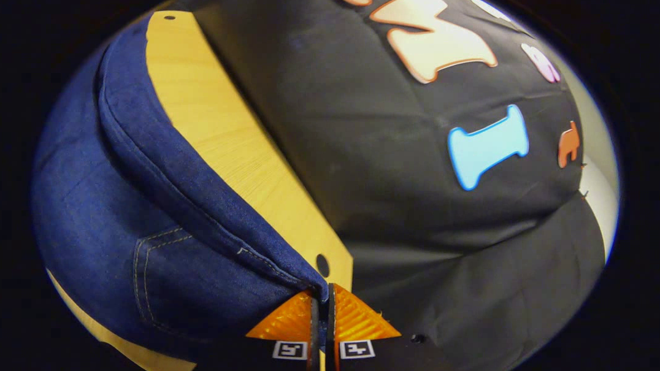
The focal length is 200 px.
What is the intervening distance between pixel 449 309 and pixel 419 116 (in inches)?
25.51

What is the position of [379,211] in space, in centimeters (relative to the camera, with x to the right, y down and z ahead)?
(12.9, 7.4, 49.3)

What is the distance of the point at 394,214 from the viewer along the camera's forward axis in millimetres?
492

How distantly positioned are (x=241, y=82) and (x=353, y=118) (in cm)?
28.6

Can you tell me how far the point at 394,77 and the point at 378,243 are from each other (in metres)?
0.509

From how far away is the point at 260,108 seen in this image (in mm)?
404

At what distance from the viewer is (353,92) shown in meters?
0.364

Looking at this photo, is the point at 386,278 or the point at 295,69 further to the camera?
the point at 386,278

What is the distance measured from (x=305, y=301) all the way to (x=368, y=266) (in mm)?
538

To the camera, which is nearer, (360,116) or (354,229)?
(360,116)

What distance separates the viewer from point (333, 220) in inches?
20.92

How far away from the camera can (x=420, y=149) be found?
15.64 inches

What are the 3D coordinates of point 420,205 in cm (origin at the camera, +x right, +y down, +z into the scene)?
(23.2, 5.5, 46.5)

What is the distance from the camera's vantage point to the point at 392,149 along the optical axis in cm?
40.7

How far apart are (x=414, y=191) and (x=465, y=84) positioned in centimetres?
33.0

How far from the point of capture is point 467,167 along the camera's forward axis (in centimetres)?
39.7

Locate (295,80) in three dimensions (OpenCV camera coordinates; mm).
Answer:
(-71, -257, 365)

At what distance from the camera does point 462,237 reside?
500 millimetres

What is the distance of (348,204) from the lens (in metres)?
0.497

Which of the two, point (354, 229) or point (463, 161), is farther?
point (354, 229)

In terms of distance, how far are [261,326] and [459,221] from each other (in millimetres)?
573
